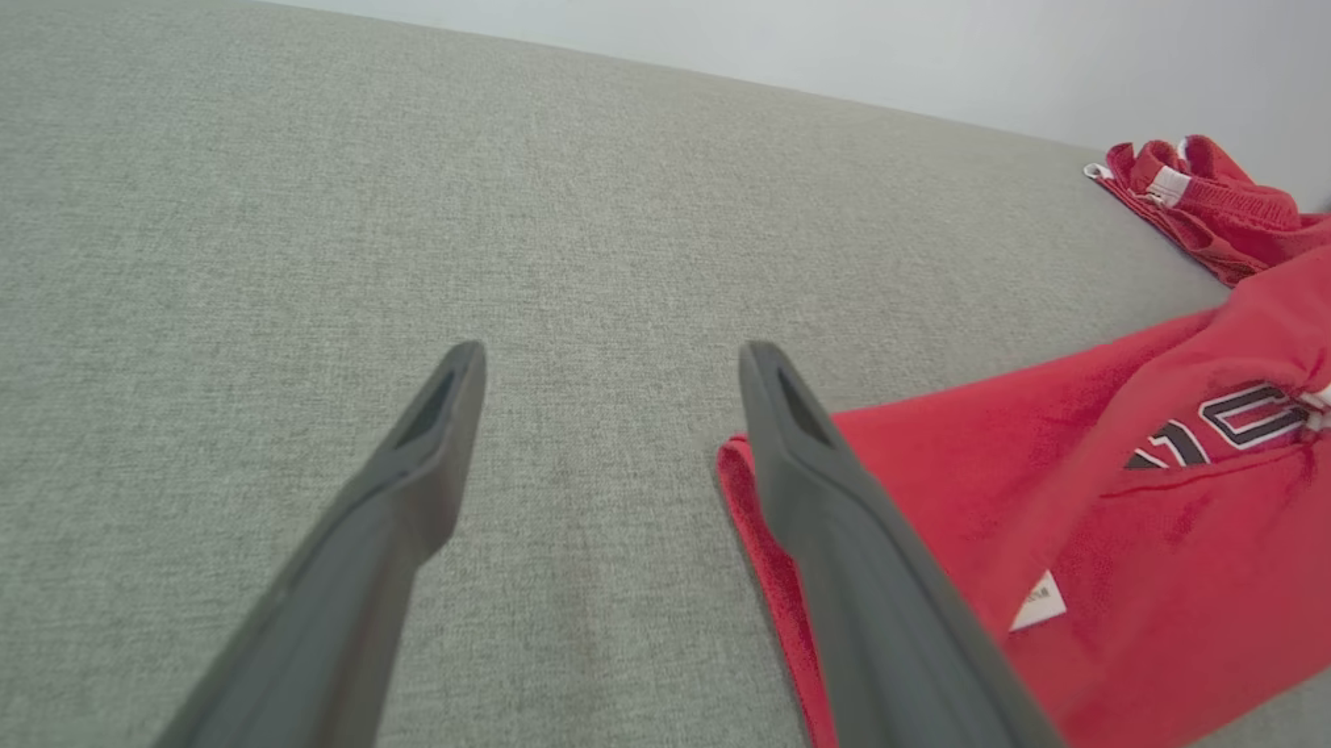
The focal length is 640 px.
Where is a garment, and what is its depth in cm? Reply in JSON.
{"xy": [1130, 468], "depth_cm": 24.2}
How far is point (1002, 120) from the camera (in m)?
0.70
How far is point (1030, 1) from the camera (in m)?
0.61
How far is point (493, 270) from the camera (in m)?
0.24
